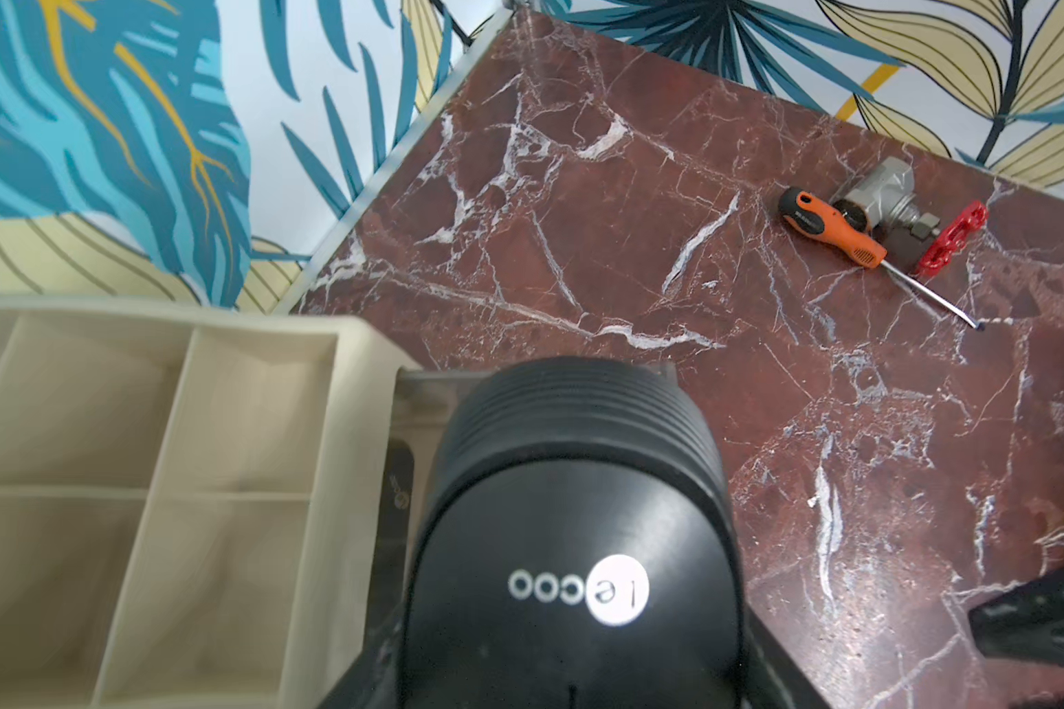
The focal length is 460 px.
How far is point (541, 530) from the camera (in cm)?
6.9
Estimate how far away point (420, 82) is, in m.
0.551
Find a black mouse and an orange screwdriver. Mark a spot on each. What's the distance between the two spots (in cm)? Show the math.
Black mouse: at (571, 513), depth ≈ 6.9 cm
Orange screwdriver: at (837, 227), depth ≈ 41.9 cm
Difference in the image plane ≈ 27.7 cm
Depth difference = 41.9 − 6.9 = 35.0 cm
Straight-line distance = √(difference in the image plane² + depth difference²) = √(27.7² + 35.0²) = 44.6 cm
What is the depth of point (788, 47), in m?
0.502
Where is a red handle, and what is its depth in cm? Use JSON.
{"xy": [954, 239], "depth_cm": 37.8}
